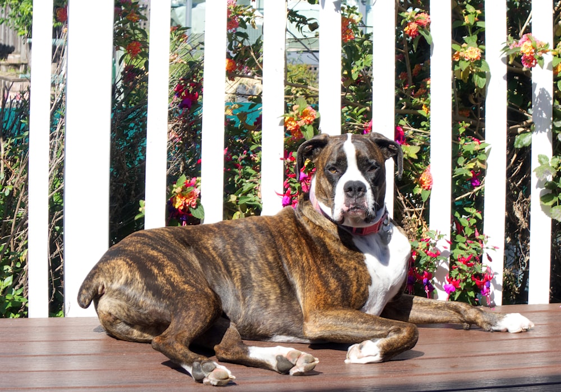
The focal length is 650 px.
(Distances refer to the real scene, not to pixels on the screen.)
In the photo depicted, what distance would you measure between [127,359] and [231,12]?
8.38 ft

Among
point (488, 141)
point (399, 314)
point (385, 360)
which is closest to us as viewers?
point (385, 360)

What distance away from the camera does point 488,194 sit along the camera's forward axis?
4145 mm

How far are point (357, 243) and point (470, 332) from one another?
777 mm

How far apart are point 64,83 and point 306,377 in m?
2.57

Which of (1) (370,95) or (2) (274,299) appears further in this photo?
(1) (370,95)

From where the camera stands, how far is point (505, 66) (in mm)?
4141

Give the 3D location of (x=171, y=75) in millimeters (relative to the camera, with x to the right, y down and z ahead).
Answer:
(-768, -847, 4555)

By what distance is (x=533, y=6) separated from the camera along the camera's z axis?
163 inches

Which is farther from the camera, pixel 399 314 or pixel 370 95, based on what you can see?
pixel 370 95

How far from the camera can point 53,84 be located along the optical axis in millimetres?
4363

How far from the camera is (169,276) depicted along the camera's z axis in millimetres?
2965

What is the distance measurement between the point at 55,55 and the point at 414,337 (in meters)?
3.00

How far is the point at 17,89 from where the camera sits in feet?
15.0

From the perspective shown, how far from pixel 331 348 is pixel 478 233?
5.56ft

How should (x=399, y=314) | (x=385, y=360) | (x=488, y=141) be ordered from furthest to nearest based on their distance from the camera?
1. (x=488, y=141)
2. (x=399, y=314)
3. (x=385, y=360)

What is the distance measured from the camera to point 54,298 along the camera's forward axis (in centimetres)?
446

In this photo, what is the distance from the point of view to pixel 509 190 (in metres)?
4.66

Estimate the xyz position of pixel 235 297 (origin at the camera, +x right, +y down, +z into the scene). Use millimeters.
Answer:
(-223, 504, 3199)

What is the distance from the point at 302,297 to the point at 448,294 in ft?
4.42

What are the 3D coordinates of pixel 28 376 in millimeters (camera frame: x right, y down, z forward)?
(-981, 705, 2521)

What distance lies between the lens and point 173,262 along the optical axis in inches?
120

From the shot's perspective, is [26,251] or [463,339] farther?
[26,251]
